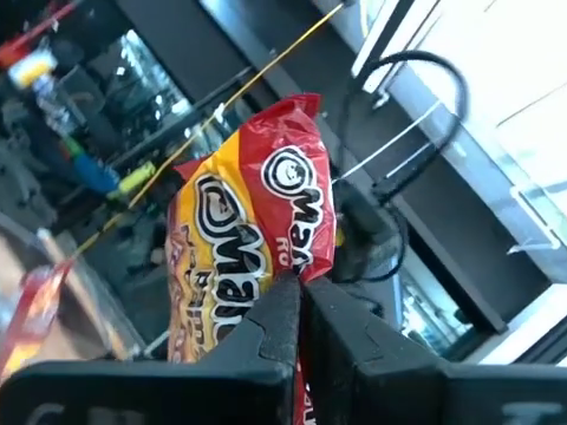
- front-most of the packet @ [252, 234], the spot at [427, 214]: packet @ [252, 234]
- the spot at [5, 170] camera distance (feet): 9.4
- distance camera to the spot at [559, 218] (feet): 10.9
